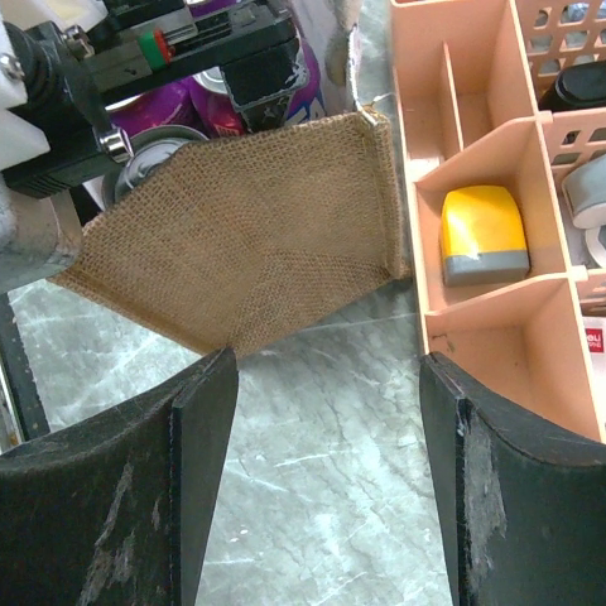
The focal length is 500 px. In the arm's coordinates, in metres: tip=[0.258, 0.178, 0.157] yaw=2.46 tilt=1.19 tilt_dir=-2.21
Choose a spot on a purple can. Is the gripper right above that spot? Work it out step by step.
Purple can: pixel (164, 106)
Spot straight below the gripper: (368, 403)
Error right in the image ≈ -0.091 m
Error up in the image ≈ 0.132 m
Image right, in the arm's axes = (cos(yaw), sin(yaw)) = (cos(2.46), sin(2.46)) = (-0.777, 0.630)
Image up, in the arm's axes = (-sin(yaw), cos(yaw)) = (-0.630, -0.777)
Move = error right × image right + error up × image up = -0.091 × (-0.777, 0.630) + 0.132 × (-0.630, -0.777) = (-0.012, -0.160) m
New position = tip + move = (0.258, 0.178) + (-0.012, -0.160) = (0.246, 0.018) m
Distance to move = √((-0.012)² + (-0.160)²) = 0.160 m
Lined up (within 0.02 m)? 0.160 ≥ 0.02, so no
